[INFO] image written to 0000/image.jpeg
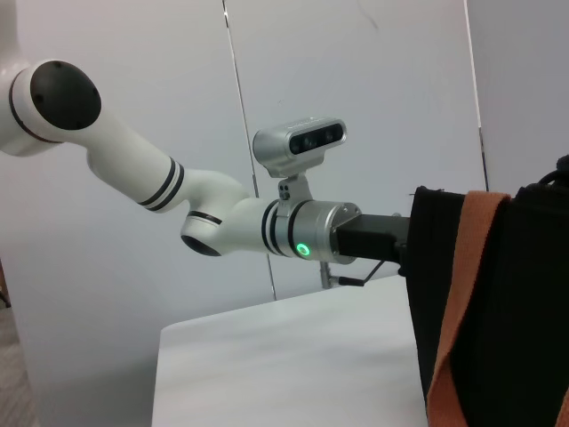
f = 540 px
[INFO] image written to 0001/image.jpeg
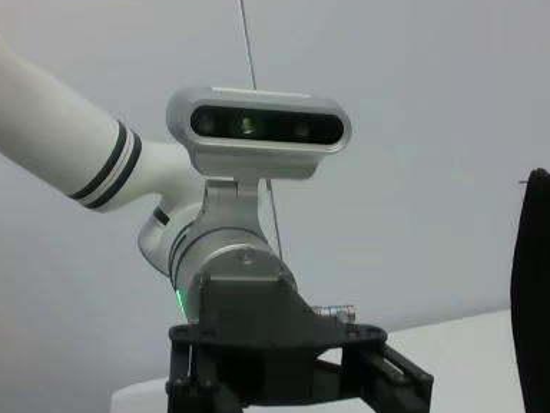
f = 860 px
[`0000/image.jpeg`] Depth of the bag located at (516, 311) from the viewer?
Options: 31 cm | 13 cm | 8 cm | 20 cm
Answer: 31 cm
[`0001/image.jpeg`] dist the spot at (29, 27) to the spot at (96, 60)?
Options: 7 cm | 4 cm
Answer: 7 cm
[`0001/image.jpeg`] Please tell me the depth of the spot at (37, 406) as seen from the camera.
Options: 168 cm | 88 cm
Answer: 88 cm
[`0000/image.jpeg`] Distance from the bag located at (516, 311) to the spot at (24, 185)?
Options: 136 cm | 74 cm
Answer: 74 cm
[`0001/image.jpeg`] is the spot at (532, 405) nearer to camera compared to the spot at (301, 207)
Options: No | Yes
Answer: Yes
